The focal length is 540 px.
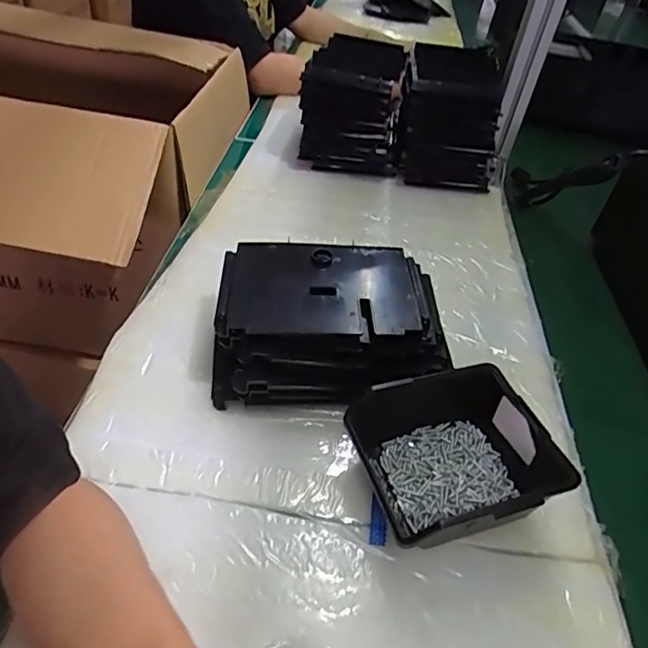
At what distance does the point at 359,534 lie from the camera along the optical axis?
0.396 meters

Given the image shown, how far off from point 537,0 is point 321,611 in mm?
682

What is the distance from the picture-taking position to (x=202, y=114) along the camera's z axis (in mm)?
1010

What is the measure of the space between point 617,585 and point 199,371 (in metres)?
0.375

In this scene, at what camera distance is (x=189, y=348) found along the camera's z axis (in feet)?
1.723

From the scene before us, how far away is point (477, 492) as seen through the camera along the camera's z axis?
1.352 feet

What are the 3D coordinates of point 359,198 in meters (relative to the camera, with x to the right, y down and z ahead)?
(0.051, -0.179, 0.780)

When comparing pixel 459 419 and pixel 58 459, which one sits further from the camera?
pixel 459 419

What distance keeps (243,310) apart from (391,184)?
43.4cm

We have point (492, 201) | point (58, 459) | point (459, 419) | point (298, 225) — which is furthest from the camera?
point (492, 201)

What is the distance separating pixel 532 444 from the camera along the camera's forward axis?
1.358 ft

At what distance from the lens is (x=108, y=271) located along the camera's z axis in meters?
0.784

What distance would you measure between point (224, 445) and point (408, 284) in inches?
8.57

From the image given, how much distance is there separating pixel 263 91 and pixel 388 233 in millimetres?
519

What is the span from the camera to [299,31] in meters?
1.352

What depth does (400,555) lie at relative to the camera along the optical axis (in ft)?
1.269

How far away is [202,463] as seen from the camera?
0.427 m

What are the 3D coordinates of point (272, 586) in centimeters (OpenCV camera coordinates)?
(-3.5, 17.7, 36.6)

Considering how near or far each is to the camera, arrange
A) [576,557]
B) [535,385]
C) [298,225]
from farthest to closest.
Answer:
[298,225] > [535,385] > [576,557]

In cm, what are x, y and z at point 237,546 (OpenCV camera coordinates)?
(-6.1, 15.6, 38.3)

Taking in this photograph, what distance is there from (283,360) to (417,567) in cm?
18.3

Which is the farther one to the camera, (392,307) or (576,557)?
(392,307)

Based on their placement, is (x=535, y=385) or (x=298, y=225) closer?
(x=535, y=385)
